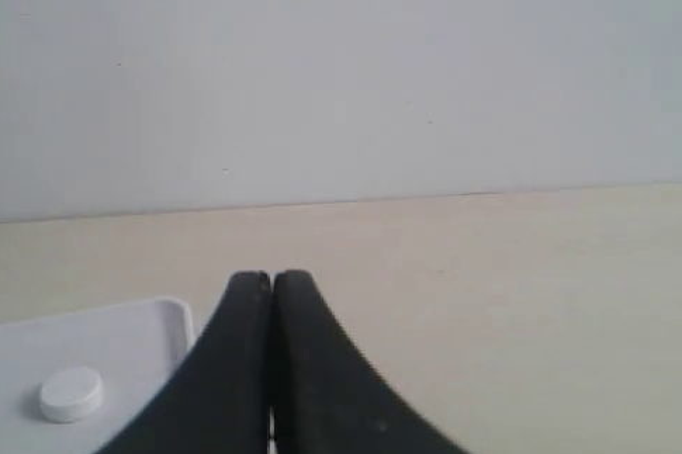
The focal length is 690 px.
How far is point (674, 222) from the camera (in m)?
0.637
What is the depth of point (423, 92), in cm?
68.3
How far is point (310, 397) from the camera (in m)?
0.079
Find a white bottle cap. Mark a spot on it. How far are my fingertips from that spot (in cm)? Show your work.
Where the fingertips would meet: at (273, 324), depth ≈ 12.0 cm
White bottle cap: at (72, 395), depth ≈ 45.3 cm
Forward = object depth − fingertip depth = 45.3 − 12.0 = 33.3 cm
Right of the fingertips ≈ -12.6 cm
Down from the fingertips ≈ 13.8 cm
Total distance = √(forward² + right² + down²) = √(33.3² + (-12.6)² + 13.8²) = 38.2 cm
